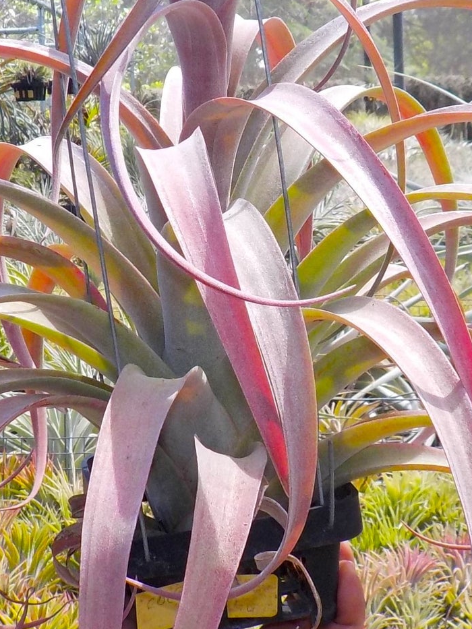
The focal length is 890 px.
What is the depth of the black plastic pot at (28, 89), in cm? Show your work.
Opposite edges: (11, 88), (50, 88)
True size ≈ 17.1 cm
Size in the image = 50 - 11 = 39 px
Distance = focal length * true size / size in the image = 890 * 17.1 / 39 = 390.2 cm
